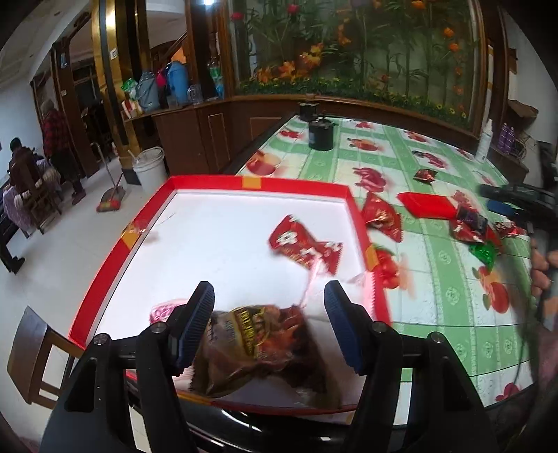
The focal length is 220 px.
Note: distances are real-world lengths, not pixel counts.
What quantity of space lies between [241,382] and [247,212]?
202mm

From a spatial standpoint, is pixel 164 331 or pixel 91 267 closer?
pixel 164 331

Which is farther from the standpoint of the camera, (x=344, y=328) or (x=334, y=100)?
(x=334, y=100)

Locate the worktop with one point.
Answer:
[450, 293]

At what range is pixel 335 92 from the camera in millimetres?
1142

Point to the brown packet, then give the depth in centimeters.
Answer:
(258,348), 11.5 centimeters

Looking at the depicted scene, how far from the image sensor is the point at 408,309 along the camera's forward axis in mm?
169

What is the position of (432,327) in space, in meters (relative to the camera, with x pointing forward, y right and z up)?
(0.148, 0.162, -0.097)

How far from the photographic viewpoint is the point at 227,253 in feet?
0.72

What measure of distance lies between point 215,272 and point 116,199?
6.970ft

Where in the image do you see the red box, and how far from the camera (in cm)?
[209, 182], 29.9 cm

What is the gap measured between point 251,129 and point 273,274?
1.44 meters

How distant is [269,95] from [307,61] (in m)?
0.35

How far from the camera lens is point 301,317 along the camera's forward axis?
137mm

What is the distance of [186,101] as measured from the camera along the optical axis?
1.28 m

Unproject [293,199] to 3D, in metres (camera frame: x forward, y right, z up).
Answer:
(0.291, 0.034, 0.040)

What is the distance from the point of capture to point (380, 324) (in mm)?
72

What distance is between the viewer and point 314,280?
179 mm

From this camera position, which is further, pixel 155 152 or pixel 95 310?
pixel 155 152

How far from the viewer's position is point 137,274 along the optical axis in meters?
0.19
